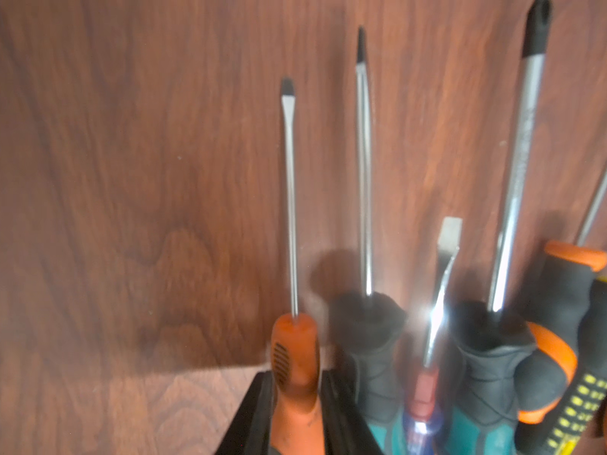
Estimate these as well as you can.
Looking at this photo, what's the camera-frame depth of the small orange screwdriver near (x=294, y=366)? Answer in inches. 3.3 inches.
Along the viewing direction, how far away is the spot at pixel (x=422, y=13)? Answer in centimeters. 8.0 centimeters.
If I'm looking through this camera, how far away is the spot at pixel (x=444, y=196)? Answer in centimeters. 10.1 centimeters.
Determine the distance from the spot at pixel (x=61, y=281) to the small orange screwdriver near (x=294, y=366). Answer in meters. 0.079 meters.
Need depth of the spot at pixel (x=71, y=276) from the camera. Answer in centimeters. 8.0 centimeters.
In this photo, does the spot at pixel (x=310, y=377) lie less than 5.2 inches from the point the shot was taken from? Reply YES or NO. YES.
